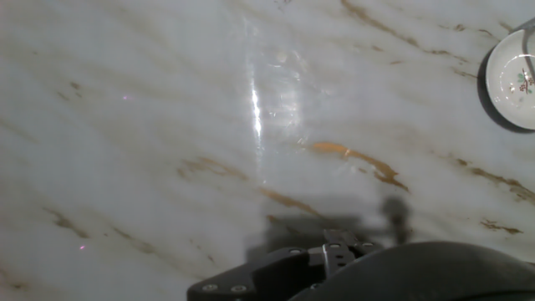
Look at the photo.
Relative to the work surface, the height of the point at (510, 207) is 0.0 cm.
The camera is 39.9 cm above the work surface.
